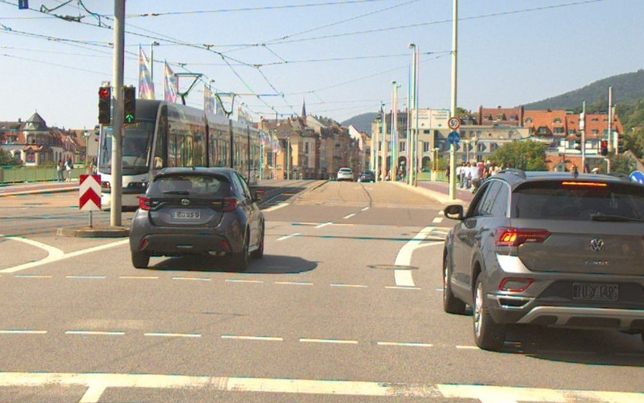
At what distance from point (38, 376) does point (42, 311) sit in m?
3.81

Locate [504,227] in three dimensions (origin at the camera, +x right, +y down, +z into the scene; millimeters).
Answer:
(1566, 207, 9914)

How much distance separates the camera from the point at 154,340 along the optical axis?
1008 cm

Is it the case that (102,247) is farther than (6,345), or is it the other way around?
(102,247)

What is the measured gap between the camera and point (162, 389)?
307 inches

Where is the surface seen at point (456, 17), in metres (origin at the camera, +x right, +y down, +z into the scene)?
(6.43, -8.39, 54.84)

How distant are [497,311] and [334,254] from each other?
1105 centimetres

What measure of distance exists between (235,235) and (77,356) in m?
7.18

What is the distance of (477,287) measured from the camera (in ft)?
35.5

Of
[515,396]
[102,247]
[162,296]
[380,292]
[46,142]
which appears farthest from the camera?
[46,142]

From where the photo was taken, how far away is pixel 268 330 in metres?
10.9

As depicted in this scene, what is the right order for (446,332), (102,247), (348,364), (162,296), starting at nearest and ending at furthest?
(348,364) < (446,332) < (162,296) < (102,247)

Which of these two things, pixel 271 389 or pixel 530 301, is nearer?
pixel 271 389

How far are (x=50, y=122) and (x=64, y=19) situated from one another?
13.2 feet

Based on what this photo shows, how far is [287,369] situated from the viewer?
29.0 ft

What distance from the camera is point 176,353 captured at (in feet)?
30.5

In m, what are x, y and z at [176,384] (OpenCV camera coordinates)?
(-1.02, 1.22, 8.07)

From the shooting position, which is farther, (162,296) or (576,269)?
(162,296)

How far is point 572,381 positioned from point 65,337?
4442 mm

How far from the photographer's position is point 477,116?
2150 inches

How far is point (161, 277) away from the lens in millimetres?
15581

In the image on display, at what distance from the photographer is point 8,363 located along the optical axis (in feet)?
28.7

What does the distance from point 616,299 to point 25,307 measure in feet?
20.3
